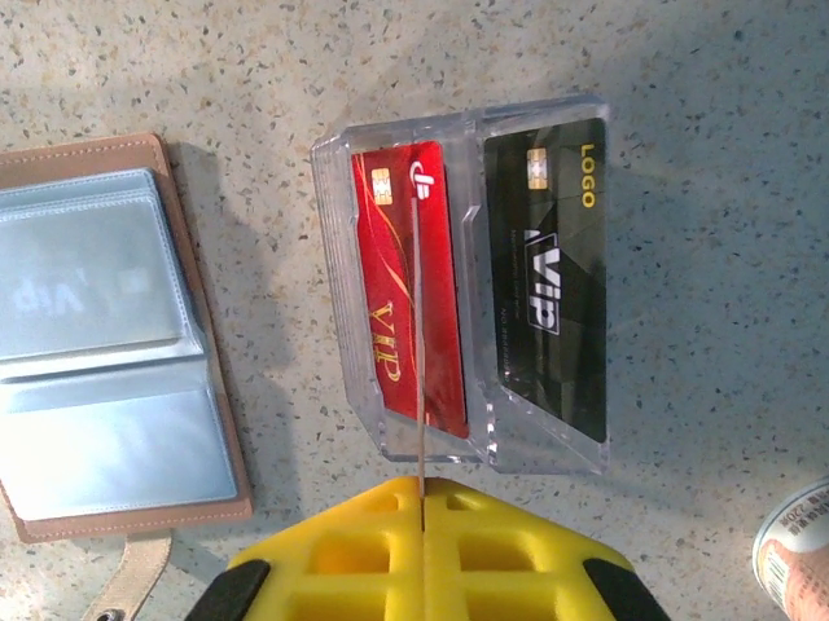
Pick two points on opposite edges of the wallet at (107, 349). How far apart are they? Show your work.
Physical size ~ 15.9 cm
Edge pixels: (83, 144), (130, 532)
Size in the image = sqrt((130 - 83)**2 + (532 - 144)**2) = 391 px
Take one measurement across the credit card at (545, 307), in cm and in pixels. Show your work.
Physical size ~ 8.2 cm
Edge pixels: (545, 128), (546, 410)
Size in the image = sqrt((546 - 545)**2 + (410 - 128)**2) = 282 px
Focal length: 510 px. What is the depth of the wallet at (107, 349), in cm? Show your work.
Distance = focal length * physical size / size in the image = 510 * 15.9 / 391 = 20.7 cm
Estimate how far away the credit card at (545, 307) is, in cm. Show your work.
Distance = focal length * physical size / size in the image = 510 * 8.2 / 282 = 14.8 cm
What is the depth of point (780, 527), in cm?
21.5
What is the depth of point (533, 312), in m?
0.155
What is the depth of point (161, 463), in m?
0.207
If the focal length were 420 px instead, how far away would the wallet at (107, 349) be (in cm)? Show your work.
Distance = focal length * physical size / size in the image = 420 * 15.9 / 391 = 17.1 cm
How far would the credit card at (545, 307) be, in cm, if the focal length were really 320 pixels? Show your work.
Distance = focal length * physical size / size in the image = 320 * 8.2 / 282 = 9.3 cm
